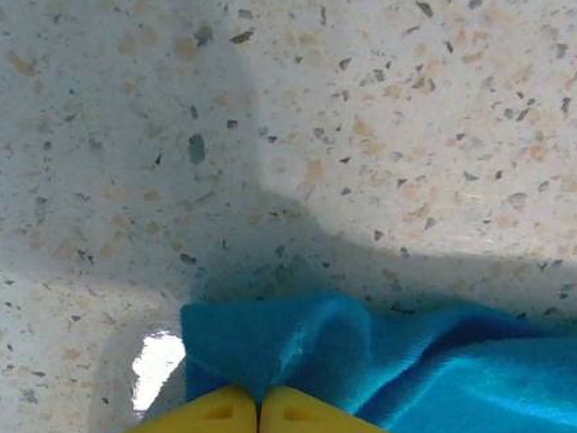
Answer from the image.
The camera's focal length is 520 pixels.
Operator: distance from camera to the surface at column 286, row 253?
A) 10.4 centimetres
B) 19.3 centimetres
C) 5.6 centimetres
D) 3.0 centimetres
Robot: A)
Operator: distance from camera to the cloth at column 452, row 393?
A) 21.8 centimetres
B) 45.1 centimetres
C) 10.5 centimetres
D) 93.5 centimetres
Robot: C)
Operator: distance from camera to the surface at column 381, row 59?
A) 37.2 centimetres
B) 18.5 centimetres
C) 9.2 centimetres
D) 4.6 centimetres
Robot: C)
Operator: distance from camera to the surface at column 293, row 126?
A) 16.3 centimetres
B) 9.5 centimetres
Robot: B)
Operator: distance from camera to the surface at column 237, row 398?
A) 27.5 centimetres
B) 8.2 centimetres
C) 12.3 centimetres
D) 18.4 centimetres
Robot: B)
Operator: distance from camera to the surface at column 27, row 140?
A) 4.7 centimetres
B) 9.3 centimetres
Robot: B)
